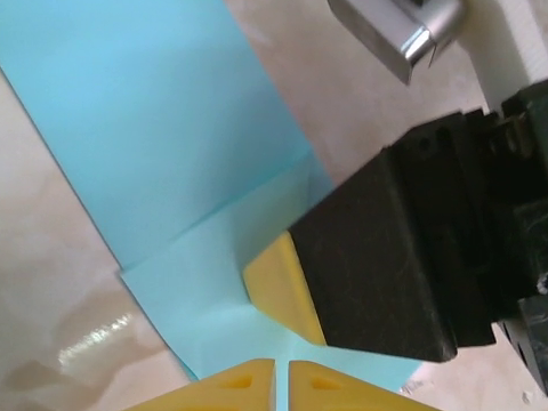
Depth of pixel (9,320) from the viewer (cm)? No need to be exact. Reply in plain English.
Approximately 12 cm.
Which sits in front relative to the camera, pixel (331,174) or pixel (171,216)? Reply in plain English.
Should be pixel (171,216).
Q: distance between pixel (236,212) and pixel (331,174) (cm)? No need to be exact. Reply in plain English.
Best guess: 5 cm.
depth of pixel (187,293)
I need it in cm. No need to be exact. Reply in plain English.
Somewhere near 15 cm.
